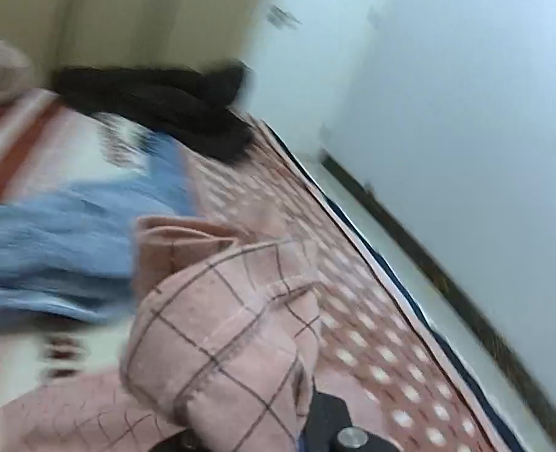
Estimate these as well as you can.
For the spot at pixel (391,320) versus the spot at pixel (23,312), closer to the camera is the spot at pixel (23,312).
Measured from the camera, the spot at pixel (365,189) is 2501 mm away.
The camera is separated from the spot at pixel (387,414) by 342 mm.
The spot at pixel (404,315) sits 523 mm from the camera.
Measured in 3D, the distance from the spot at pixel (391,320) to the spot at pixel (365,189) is 2086 mm.
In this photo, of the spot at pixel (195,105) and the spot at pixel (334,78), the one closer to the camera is the spot at pixel (195,105).
